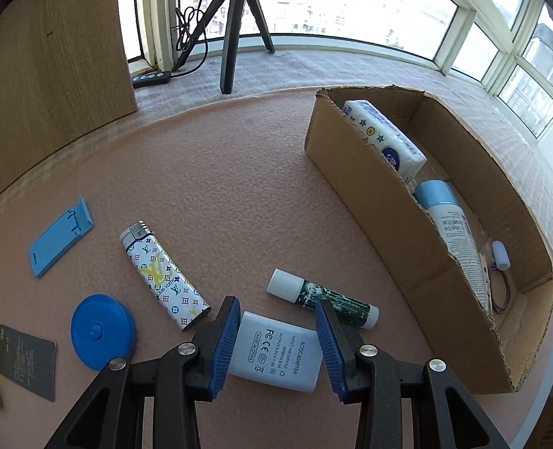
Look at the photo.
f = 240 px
the cardboard box seen at x=377, y=209/the spot at pixel x=213, y=135 farther from lens:
The spot at pixel x=213, y=135.
the spot at pixel x=360, y=344 distance to camera:
0.08 m.
depth reading for the spot at pixel x=378, y=283:
0.16 m.
